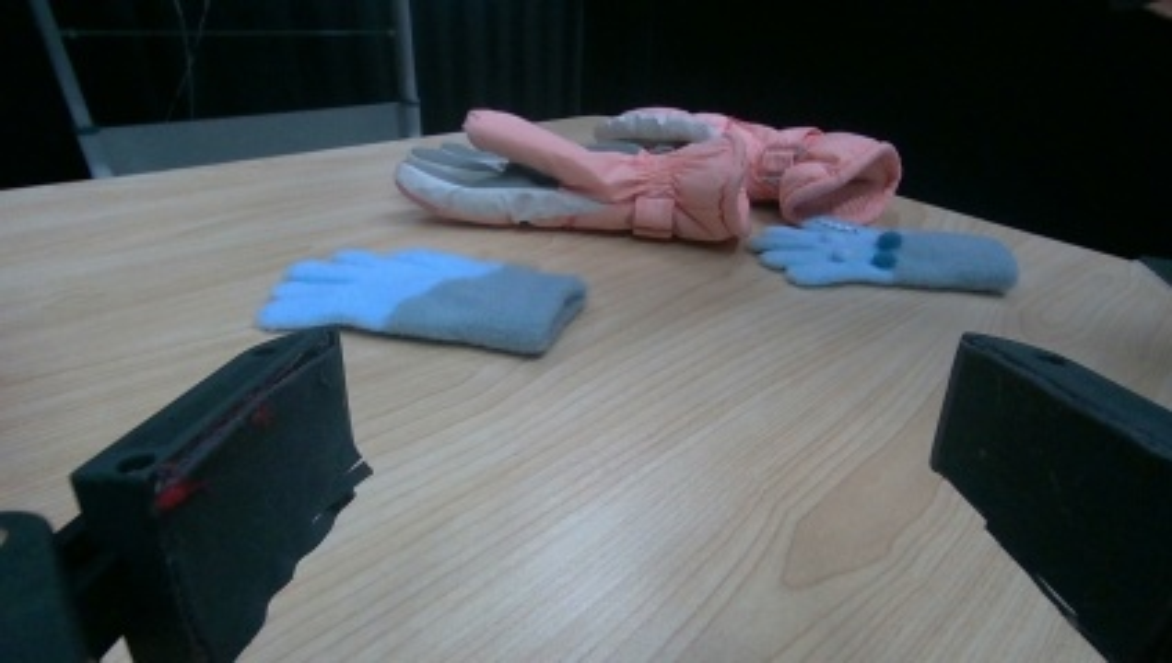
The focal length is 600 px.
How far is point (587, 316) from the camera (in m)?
0.271
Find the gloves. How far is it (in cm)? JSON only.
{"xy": [416, 296], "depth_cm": 25.4}
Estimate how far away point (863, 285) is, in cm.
31.5
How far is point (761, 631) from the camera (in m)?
0.143
